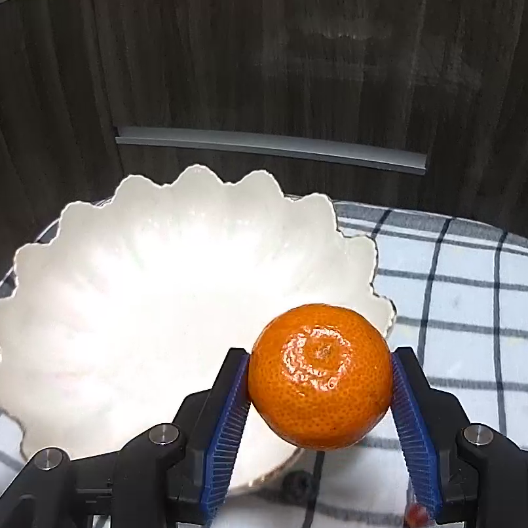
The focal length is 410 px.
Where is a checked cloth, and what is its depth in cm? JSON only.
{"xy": [502, 331], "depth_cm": 30.7}
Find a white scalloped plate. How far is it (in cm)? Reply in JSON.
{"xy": [123, 317], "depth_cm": 29.7}
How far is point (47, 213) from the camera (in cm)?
88.6
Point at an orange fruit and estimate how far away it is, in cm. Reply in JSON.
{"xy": [320, 364], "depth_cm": 10.3}
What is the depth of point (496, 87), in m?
0.526
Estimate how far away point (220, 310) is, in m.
0.312
